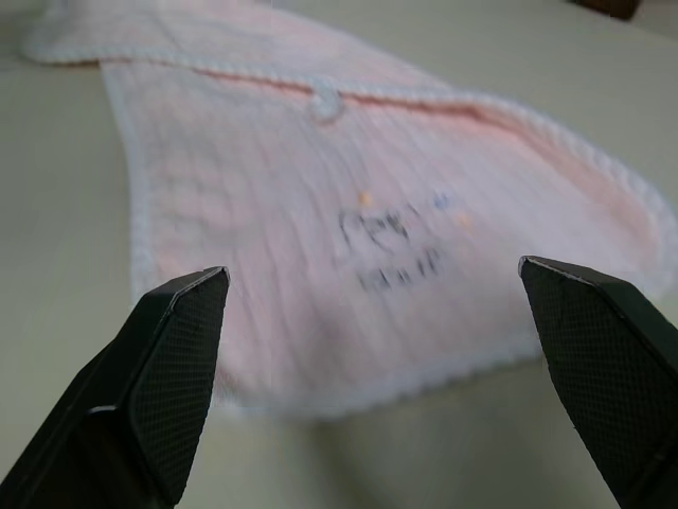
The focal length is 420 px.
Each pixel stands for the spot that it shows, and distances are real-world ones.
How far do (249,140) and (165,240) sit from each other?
7.6 cm

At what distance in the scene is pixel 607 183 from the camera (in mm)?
220

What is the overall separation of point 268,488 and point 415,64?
287 millimetres

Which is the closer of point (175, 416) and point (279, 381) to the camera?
point (175, 416)

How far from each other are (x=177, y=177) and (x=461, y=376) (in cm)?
15.8

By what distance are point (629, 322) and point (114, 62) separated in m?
0.32

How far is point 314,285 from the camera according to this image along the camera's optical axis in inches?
6.58

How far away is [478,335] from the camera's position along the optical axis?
0.15 metres

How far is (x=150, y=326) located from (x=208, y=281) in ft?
0.08

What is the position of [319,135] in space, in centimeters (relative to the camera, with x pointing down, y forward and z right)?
(-6.8, 24.0, -0.8)

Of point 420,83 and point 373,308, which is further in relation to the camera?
point 420,83

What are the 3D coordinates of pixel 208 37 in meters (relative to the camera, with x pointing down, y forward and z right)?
(-0.168, 0.323, -0.098)

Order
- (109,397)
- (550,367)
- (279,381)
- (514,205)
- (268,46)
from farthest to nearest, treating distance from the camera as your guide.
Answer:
(268,46) → (514,205) → (279,381) → (550,367) → (109,397)

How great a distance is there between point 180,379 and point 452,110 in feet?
0.81

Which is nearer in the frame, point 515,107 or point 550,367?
point 550,367

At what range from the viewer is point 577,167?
22.9 cm

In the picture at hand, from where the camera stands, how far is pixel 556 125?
0.832ft

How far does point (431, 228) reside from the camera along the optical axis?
0.19 metres

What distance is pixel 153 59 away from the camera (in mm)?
284

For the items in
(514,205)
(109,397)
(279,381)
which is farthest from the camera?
(514,205)

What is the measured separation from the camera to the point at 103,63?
0.924ft

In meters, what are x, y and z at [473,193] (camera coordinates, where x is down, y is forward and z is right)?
(-0.031, 0.212, 0.070)

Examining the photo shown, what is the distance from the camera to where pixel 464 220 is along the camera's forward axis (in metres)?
0.20
